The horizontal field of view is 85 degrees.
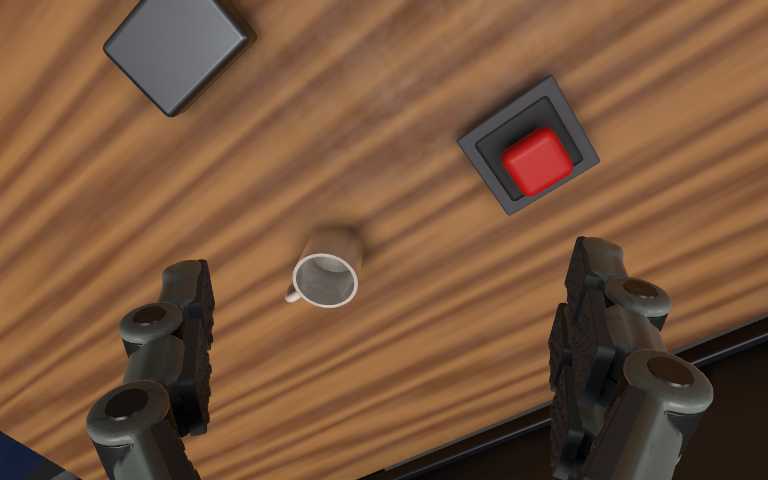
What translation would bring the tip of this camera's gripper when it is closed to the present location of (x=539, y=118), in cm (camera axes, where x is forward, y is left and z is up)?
(28.0, -15.5, 13.8)

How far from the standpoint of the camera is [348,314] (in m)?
0.604

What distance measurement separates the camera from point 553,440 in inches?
4.42

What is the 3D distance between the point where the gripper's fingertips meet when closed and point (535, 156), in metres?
0.307

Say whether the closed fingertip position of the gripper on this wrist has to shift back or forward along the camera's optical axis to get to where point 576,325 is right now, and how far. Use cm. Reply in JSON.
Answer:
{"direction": "back", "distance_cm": 3.4}

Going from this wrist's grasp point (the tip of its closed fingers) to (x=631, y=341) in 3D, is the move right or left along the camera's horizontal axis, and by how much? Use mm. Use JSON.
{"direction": "right", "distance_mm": 52}

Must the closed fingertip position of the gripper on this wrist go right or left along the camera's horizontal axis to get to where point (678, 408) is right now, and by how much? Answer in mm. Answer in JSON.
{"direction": "right", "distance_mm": 52}

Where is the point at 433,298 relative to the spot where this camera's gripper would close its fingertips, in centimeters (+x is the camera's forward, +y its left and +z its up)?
(43.5, -6.7, -6.4)

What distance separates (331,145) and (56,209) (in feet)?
1.245

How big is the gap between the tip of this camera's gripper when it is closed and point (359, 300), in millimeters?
452

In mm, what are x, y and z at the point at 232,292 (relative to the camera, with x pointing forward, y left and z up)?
(599, 215, -74)

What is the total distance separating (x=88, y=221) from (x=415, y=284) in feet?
1.445

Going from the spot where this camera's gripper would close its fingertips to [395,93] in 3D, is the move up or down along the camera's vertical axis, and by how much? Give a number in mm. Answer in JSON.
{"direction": "up", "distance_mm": 173}

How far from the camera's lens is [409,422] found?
0.709 meters

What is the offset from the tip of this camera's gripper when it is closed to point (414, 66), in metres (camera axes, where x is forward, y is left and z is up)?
(0.292, -0.030, 0.196)

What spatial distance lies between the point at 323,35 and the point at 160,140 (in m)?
0.230

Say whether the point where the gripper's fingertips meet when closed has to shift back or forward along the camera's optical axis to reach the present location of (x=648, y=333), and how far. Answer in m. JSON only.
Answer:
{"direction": "back", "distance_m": 0.050}

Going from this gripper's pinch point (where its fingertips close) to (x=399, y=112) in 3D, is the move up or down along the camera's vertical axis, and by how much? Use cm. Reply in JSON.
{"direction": "up", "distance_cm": 15.5}

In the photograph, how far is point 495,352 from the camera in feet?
2.035

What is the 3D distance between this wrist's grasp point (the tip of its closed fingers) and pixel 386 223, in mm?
386
